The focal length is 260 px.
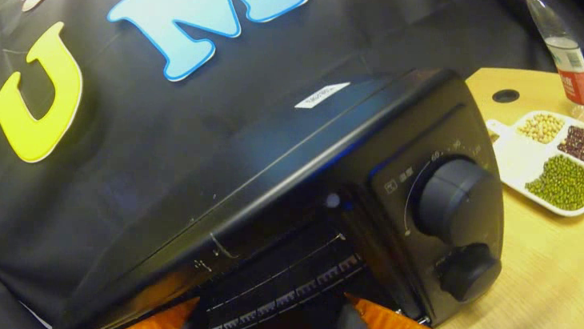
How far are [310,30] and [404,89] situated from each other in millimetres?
430

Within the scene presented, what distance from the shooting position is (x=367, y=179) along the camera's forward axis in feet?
0.274

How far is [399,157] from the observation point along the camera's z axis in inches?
3.24

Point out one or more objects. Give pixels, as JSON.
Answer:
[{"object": "oven", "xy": [312, 133]}]

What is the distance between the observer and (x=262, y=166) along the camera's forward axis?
0.368 feet

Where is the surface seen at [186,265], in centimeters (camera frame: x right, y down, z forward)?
(-3.8, 4.2, 8.2)

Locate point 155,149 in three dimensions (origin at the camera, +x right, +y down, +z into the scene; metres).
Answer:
(-0.245, -0.037, 0.421)

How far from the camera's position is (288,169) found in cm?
8.8

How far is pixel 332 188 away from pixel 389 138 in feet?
0.087

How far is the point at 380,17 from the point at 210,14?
32.9 cm

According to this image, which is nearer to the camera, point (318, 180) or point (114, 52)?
point (318, 180)

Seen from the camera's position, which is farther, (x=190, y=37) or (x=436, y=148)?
(x=190, y=37)

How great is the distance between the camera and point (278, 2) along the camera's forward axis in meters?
0.404

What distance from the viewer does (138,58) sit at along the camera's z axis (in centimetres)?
37.9

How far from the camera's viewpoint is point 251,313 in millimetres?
209

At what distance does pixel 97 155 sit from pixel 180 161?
17.8 cm

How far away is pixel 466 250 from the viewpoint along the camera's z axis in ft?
0.345

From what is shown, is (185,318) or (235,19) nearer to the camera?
(185,318)
